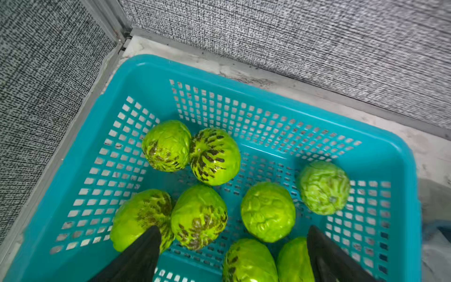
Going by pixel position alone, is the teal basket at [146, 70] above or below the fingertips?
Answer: Above.
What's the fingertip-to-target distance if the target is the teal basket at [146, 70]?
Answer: 18.9cm.
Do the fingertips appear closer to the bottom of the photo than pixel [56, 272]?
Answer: No.
